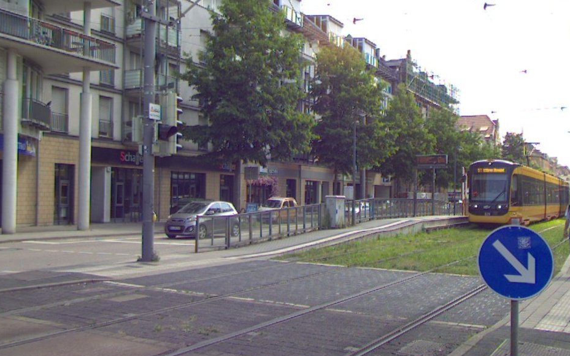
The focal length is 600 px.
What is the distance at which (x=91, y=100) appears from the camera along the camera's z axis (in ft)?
105

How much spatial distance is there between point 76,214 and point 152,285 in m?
17.6

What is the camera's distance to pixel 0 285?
30.8 feet

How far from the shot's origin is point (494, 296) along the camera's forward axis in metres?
5.06

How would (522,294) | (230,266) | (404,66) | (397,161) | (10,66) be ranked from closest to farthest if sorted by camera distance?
(522,294)
(230,266)
(10,66)
(397,161)
(404,66)

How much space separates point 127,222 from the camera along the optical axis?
32.0 m

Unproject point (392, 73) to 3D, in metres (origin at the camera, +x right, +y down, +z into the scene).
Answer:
(13.11, -12.24, 74.27)

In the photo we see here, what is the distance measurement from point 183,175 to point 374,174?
95.4ft

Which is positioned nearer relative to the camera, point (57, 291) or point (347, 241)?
point (57, 291)

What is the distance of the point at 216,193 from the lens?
42.0m

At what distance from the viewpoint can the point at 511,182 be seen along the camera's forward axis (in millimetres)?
30991

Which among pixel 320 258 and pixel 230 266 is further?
pixel 320 258

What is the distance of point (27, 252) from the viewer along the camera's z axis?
54.6 feet

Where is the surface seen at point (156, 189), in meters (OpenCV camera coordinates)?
(-7.71, 0.68, 36.01)

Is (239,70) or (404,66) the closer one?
(239,70)

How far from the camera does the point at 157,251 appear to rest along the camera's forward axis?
16.4 meters

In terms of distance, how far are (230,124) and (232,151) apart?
1576 mm

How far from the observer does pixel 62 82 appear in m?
30.2

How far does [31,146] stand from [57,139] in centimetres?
170

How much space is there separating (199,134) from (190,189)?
7.65 m

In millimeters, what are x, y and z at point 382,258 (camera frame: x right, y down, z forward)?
(2297, 1844, 14269)

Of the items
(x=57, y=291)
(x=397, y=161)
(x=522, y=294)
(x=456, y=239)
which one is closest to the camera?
(x=522, y=294)

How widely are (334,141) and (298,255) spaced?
34.9 m
